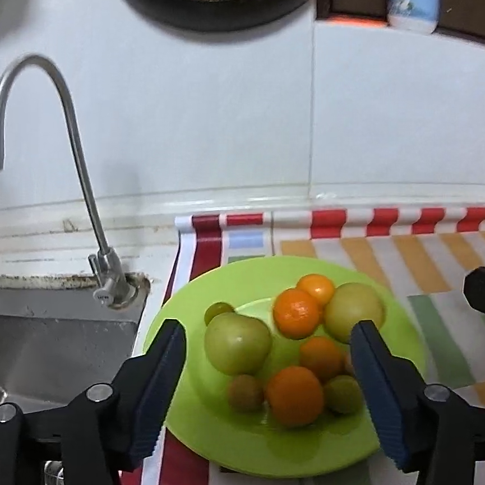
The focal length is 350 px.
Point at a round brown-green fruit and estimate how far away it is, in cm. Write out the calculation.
Location: (354, 301)
Edges: (324, 324), (379, 298)
Size in the image = sqrt((379 - 324)^2 + (324 - 298)^2) = 61 px
True size: about 4.8 cm
Distance = focal length * true size / size in the image = 350 * 4.8 / 61 = 27.5 cm
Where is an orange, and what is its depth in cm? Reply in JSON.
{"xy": [295, 395], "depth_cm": 19.5}
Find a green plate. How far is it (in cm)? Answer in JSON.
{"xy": [245, 443], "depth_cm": 18.9}
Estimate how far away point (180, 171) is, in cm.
37.8
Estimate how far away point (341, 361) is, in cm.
23.4
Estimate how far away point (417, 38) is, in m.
0.302
